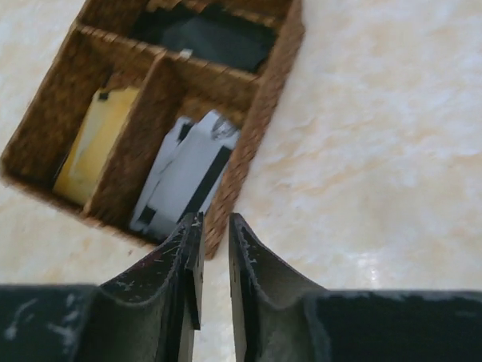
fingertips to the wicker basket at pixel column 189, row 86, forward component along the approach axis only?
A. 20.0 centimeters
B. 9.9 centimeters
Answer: A.
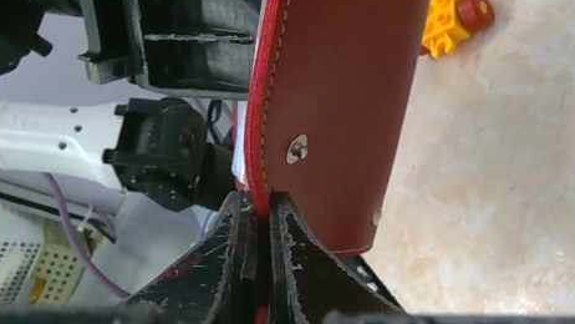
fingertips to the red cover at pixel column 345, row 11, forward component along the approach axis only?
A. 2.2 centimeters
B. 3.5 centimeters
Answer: B.
